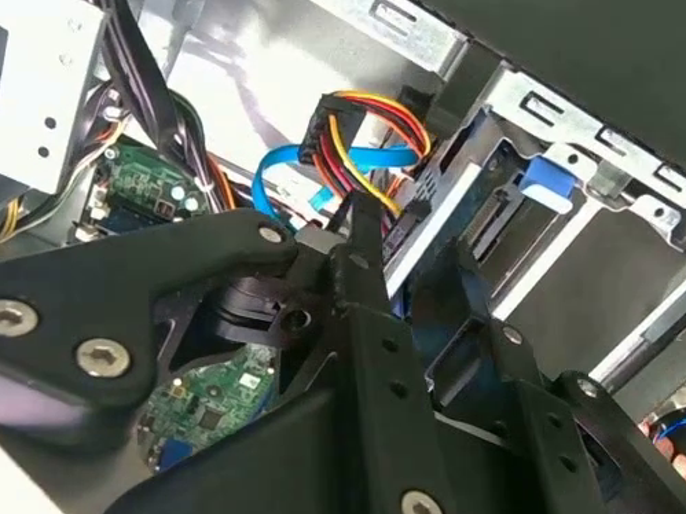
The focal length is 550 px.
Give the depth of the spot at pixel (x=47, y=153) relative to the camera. Looks like 0.169 meters.
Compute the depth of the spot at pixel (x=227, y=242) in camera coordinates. Around 0.102 meters.
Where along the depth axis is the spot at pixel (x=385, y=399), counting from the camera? Looks like 0.077 meters.
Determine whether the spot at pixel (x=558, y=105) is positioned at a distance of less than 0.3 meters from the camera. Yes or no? yes
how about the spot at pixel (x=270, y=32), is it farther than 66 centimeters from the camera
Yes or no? no
